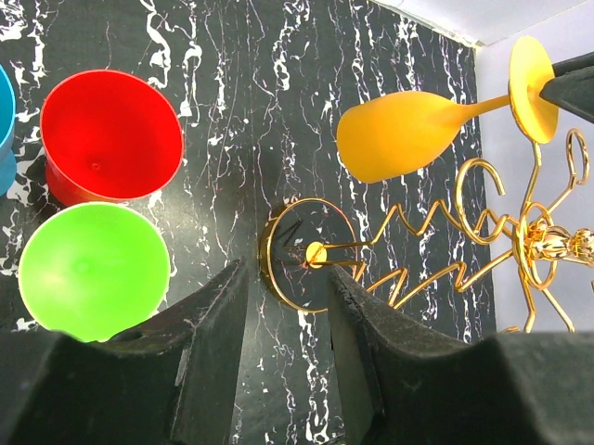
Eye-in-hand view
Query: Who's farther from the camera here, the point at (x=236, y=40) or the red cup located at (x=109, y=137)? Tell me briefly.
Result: The point at (x=236, y=40) is further away.
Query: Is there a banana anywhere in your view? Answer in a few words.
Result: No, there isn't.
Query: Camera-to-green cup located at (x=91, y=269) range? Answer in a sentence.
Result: The camera is 308 millimeters from the green cup located at (x=91, y=269).
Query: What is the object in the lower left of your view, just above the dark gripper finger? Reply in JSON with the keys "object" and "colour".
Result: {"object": "cup", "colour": "green"}
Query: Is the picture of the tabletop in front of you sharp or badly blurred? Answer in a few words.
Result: Fairly sharp
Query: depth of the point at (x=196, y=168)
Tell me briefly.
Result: I'd say 428 millimeters.
